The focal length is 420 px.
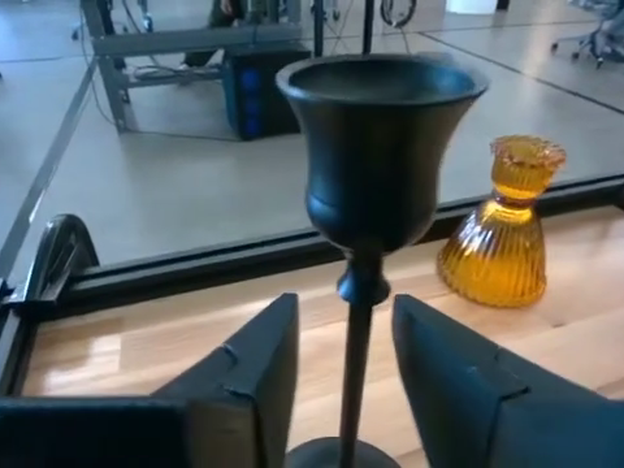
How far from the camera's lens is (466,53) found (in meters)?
4.035

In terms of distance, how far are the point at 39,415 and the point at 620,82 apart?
426.5 cm

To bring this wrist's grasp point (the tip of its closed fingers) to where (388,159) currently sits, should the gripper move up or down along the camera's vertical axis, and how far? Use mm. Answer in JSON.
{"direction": "up", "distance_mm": 31}

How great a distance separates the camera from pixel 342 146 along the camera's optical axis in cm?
6.4

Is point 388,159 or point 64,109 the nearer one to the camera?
point 388,159

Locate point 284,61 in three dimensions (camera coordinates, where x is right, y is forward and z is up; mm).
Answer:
(-155, 2336, 955)

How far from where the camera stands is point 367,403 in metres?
0.207

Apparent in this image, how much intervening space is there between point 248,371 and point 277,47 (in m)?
2.515

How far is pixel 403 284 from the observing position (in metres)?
0.275

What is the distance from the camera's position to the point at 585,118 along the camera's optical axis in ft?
9.041

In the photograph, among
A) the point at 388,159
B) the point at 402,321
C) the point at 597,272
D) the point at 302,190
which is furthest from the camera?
the point at 302,190

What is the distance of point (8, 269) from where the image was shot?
155.1cm

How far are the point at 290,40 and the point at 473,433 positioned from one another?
2.649 meters

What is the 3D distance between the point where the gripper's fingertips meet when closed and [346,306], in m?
0.152

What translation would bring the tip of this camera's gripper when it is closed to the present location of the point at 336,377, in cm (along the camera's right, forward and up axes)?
(0.3, 11.0, -5.5)

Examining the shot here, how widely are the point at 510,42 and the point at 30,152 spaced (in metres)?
4.426

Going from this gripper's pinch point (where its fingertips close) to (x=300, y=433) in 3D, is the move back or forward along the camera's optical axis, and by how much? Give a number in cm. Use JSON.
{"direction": "forward", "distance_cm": 8.6}

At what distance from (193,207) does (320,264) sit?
5.643ft

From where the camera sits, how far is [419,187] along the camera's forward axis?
69mm

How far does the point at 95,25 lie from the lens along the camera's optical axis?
2236mm

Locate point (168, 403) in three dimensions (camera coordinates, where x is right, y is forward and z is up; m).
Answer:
(-0.012, 0.035, -0.014)

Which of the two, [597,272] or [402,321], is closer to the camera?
[402,321]

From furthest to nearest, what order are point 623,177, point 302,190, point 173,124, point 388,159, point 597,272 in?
point 173,124
point 302,190
point 623,177
point 597,272
point 388,159

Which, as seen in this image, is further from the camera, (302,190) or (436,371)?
(302,190)

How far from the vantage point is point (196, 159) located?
230.4 centimetres

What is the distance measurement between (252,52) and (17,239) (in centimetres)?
145.2

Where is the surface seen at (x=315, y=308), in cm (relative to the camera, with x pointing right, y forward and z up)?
(0.2, 25.9, -4.6)
